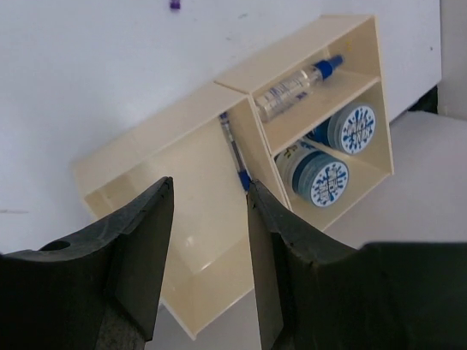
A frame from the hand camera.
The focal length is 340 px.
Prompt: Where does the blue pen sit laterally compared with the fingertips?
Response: 0.024m right

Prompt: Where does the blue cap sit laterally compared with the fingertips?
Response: 0.125m right

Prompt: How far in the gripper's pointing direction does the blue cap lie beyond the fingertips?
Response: ~0.242m

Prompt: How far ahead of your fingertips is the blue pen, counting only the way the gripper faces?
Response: ~0.160m

